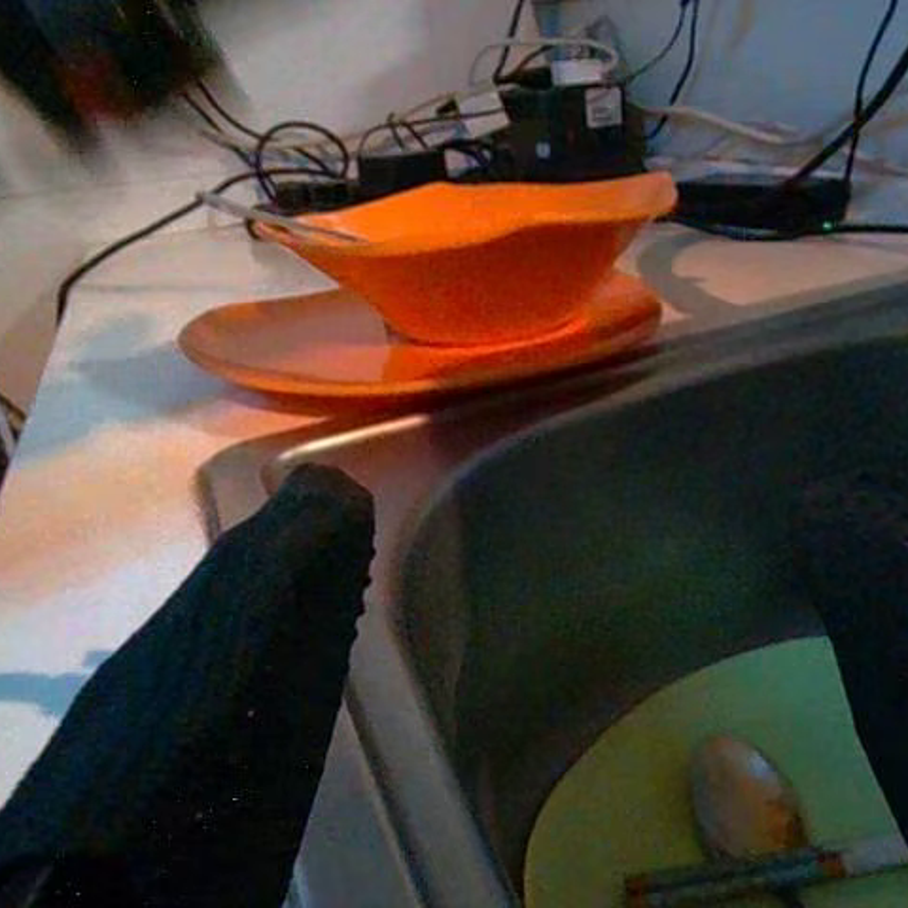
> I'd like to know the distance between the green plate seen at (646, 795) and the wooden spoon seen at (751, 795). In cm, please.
4.3
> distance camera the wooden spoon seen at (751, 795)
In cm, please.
30.4
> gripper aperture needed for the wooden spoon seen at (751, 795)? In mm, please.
40
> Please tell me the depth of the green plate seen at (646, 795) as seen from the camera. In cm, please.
31.7
